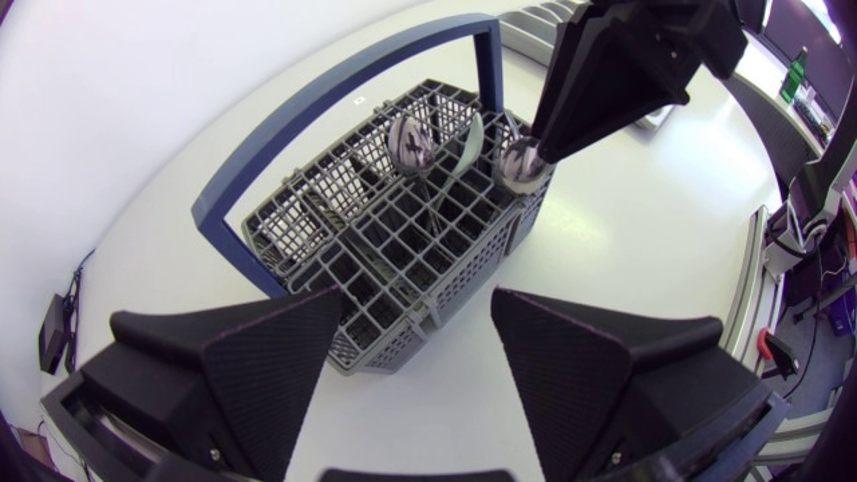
### gripper aperture needed for the spoon bowl at (409, 141)? (Unit: cm) Leave out the unit.
3.0

### Estimate the distance from the camera to the pale green handle at (472, 134). (Unit: cm) Leave out the unit.
18.5

